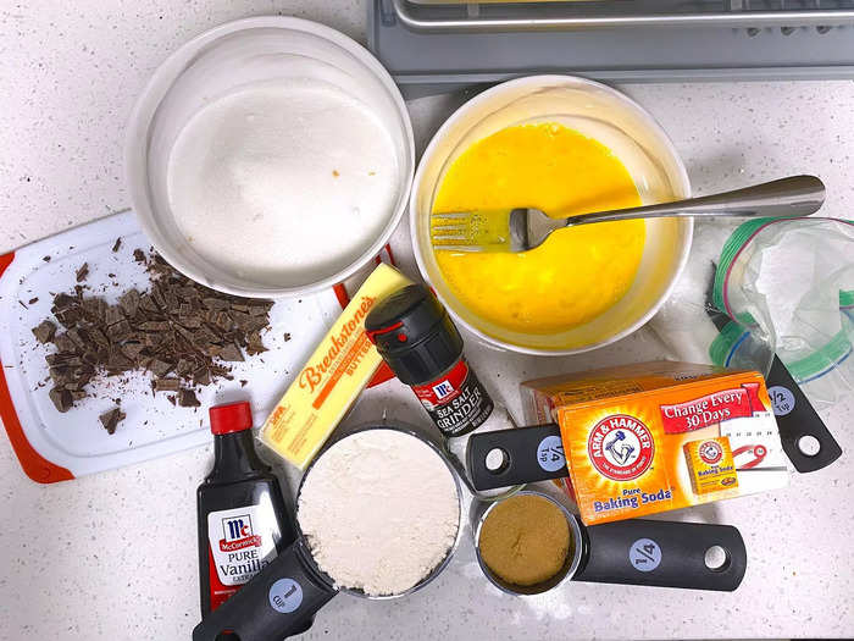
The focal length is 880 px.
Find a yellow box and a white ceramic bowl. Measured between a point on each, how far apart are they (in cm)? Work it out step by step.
Yellow box: pixel (656, 435), depth ≈ 40.4 cm
White ceramic bowl: pixel (227, 75), depth ≈ 47.0 cm
Difference in the image plane ≈ 28.2 cm
Depth difference = 47.0 - 40.4 = 6.6 cm
Straight-line distance = sqrt(difference in the image plane^2 + depth difference^2) = sqrt(28.2^2 + 6.6^2) = 29.0 cm
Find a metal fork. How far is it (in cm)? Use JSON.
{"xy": [541, 224], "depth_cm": 46.7}
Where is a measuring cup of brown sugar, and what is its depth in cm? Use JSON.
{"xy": [599, 551], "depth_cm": 46.2}
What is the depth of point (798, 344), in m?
0.445
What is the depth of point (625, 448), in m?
0.402
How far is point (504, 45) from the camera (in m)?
0.449
